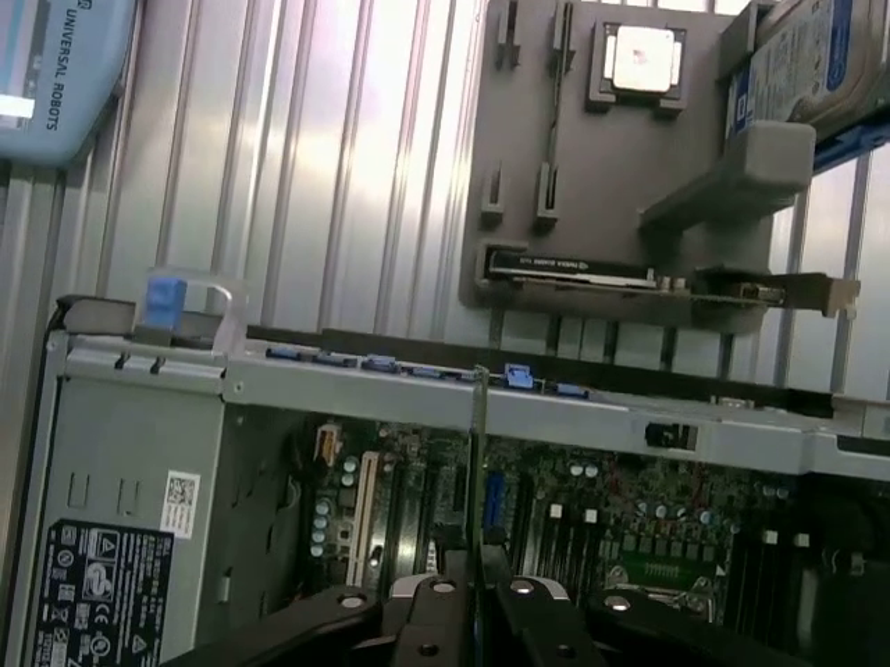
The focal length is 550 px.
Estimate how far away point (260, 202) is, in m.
0.382
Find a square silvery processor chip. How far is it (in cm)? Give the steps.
Location: (644, 49)
Edges: (641, 90), (646, 28)
Size in pixels = √((646 − 641)² + (90 − 28)²) = 62 px
Physical size ≈ 4.2 cm
Depth = focal length × physical size ÷ size in pixels = 550 × 4.2 ÷ 62 = 37.3 cm
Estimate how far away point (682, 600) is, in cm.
35.2
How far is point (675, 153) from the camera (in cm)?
36.9
